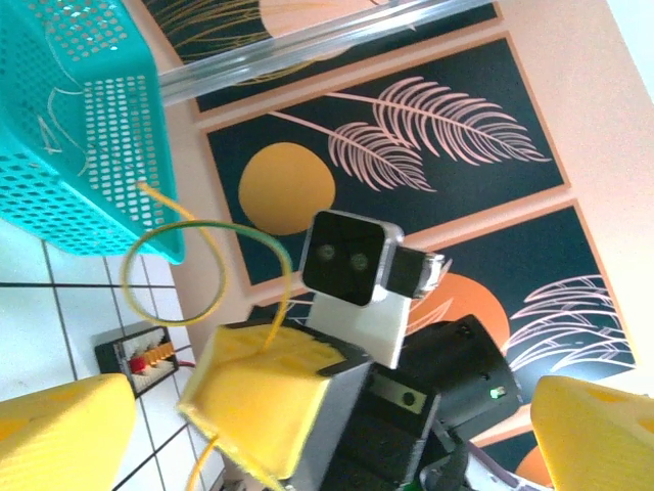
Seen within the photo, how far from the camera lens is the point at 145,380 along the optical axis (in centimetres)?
45.7

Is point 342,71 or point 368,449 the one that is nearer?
point 368,449

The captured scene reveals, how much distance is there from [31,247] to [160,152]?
0.622 ft

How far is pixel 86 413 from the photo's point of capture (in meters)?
0.08

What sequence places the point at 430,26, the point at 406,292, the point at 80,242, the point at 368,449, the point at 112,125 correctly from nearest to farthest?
1. the point at 368,449
2. the point at 406,292
3. the point at 80,242
4. the point at 112,125
5. the point at 430,26

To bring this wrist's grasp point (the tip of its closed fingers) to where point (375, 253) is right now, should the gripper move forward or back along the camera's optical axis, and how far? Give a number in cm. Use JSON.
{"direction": "forward", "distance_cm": 9.5}

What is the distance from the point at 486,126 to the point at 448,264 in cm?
27.3

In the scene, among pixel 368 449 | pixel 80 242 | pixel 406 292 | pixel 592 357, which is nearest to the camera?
pixel 368 449

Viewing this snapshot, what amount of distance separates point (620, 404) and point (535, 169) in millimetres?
770

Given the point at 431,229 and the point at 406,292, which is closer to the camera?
the point at 406,292

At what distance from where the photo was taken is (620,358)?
70.5 cm

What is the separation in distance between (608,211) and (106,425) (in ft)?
2.83

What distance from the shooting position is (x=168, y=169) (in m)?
0.49

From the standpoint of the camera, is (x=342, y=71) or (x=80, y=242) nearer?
(x=80, y=242)

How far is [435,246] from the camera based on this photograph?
0.74 meters

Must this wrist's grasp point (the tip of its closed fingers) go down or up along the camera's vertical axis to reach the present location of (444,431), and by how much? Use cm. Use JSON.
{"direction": "down", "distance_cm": 7.9}

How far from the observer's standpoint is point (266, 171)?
768 millimetres

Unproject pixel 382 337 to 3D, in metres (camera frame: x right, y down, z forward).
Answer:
(0.028, 0.043, 0.197)

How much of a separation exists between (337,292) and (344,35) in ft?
2.32

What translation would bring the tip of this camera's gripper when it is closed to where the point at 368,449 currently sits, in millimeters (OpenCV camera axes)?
(17, 52, 77)

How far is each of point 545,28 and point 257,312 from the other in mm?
771

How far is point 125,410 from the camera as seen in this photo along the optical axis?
0.299 ft

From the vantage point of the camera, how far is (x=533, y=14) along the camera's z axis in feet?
2.54

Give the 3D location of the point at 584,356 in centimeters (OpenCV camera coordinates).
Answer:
(45.9, 19.2, 70.9)

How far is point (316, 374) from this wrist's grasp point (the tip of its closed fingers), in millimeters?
40

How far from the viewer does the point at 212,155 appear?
0.77 meters

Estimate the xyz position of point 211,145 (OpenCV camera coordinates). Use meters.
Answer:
(-0.219, -0.196, 0.776)
